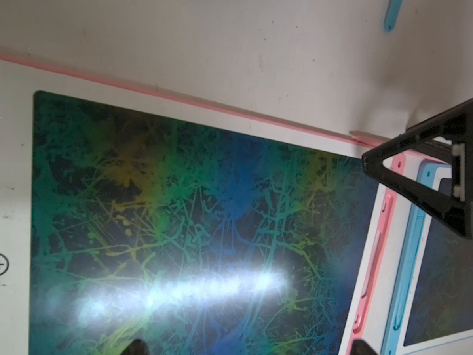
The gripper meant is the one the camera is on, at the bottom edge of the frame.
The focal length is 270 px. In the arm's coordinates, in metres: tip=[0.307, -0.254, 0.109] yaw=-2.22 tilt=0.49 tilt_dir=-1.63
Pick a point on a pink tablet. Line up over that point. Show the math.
Pink tablet: pixel (200, 235)
Spot straight below the gripper: (193, 258)
Offset right in the picture ≈ 0.005 m
Offset up in the picture ≈ 0.014 m
Picture right, in the arm's axes = (cos(yaw), sin(yaw)) = (cos(-2.22), sin(-2.22)) = (-0.605, -0.797)
Picture up, in the arm's axes = (-sin(yaw), cos(yaw)) = (0.797, -0.605)
Move = offset right × picture right + offset up × picture up = 0.005 × (-0.605, -0.797) + 0.014 × (0.797, -0.605) = (0.008, -0.012) m
Goal = tip + move = (0.307, -0.254) + (0.008, -0.012) = (0.315, -0.266) m
Distance to move = √(0.008² + (-0.012)²) = 0.014 m
Already lined up (within 0.02 m)? 0.014 < 0.02, so yes
